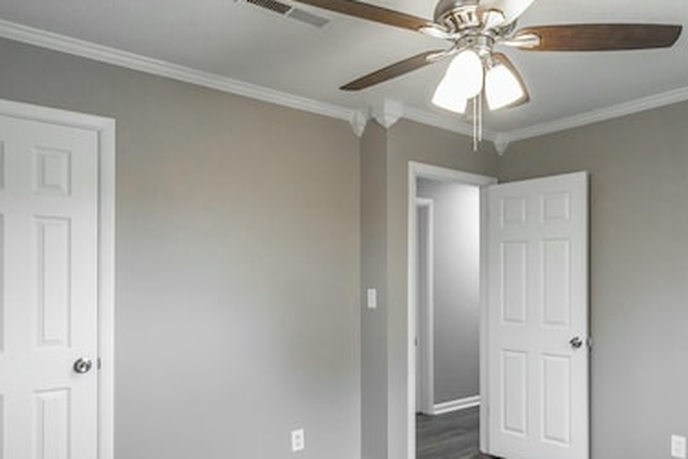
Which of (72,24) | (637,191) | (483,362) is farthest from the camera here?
(483,362)

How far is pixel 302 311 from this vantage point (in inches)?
134

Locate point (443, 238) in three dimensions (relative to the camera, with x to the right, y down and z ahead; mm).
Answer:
(997, 96, 5354)

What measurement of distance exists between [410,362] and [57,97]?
235 cm

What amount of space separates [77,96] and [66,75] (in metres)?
0.09

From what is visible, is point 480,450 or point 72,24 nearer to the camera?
point 72,24

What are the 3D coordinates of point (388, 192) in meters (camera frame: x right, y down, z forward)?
(0.29, -0.22, 3.47)

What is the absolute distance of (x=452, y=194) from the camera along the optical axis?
541cm

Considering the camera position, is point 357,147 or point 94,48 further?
point 357,147

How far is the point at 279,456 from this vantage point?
10.6 ft

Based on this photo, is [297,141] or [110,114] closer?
[110,114]

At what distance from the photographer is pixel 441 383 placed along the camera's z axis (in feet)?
17.1

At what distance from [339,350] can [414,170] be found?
1.26 meters

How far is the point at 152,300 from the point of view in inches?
116

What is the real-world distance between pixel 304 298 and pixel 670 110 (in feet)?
8.07

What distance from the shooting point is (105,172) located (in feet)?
9.40

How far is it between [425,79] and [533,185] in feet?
3.81

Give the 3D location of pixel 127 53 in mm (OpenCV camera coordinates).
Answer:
(-1016, -829, 2928)

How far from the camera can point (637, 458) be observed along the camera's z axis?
3044 millimetres

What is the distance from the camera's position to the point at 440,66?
2907 mm

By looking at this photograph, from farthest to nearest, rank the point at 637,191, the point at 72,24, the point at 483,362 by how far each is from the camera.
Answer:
the point at 483,362, the point at 637,191, the point at 72,24

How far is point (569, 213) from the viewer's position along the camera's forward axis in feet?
11.4

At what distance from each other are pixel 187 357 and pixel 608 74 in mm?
2688
